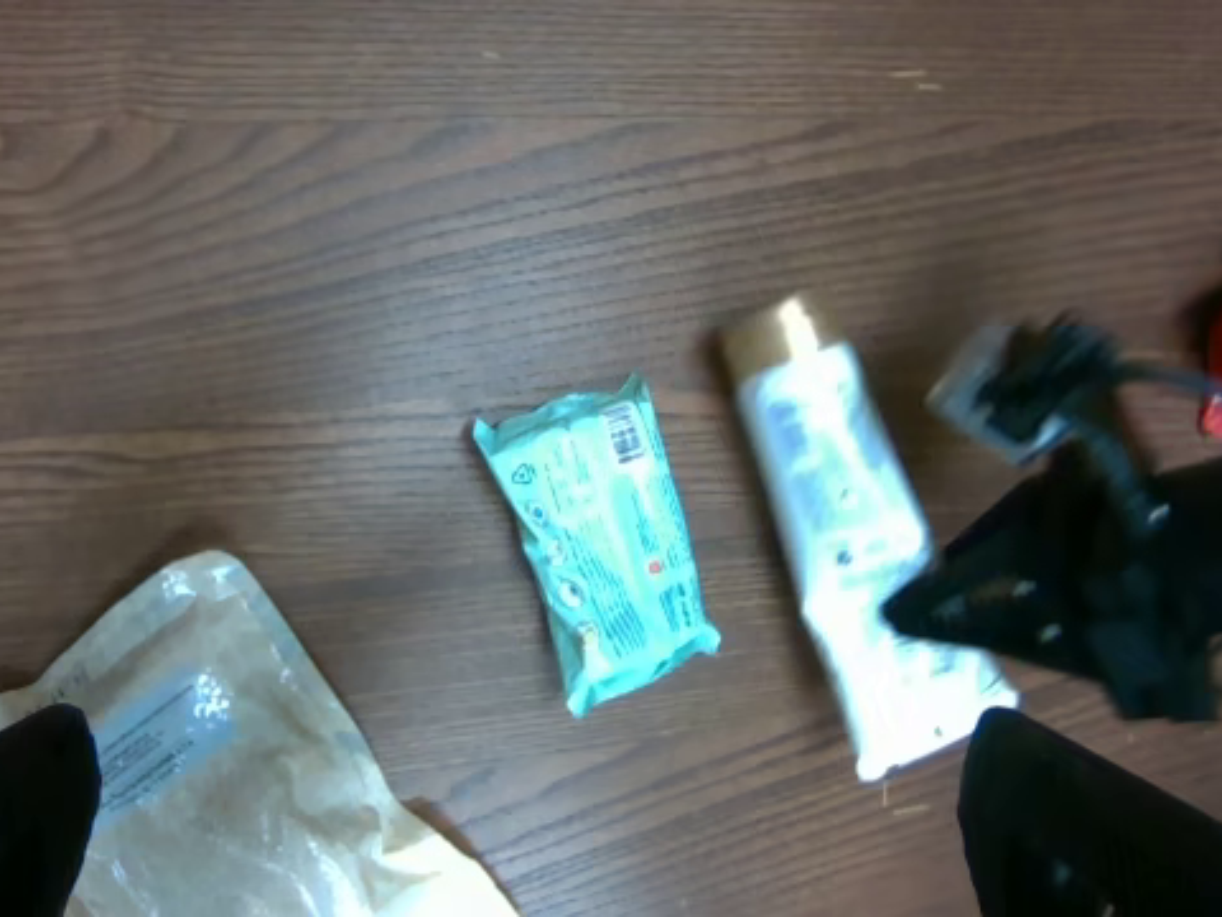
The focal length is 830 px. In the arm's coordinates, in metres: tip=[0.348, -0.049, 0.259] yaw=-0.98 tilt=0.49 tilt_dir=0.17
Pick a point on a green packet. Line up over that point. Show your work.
Green packet: pixel (576, 454)
Spot straight below the gripper: (382, 532)
Gap right in the image: about 0.078 m
Gap up in the image: about 0.033 m
Image right, in the arm's axes = (cos(yaw), sin(yaw)) = (cos(-0.98), sin(-0.98)) = (0.557, -0.830)
Image up, in the arm's axes = (-sin(yaw), cos(yaw)) = (0.830, 0.557)
Move = gap right * image right + gap up * image up = 0.078 * (0.557, -0.830) + 0.033 * (0.830, 0.557) = (0.071, -0.046) m
New position = tip + move = (0.348, -0.049) + (0.071, -0.046) = (0.419, -0.095) m
Length of the move = sqrt(0.071^2 + (-0.046)^2) = 0.085 m
Lined up to begin with (within 0.02 m)? 0.085 >= 0.02, so no
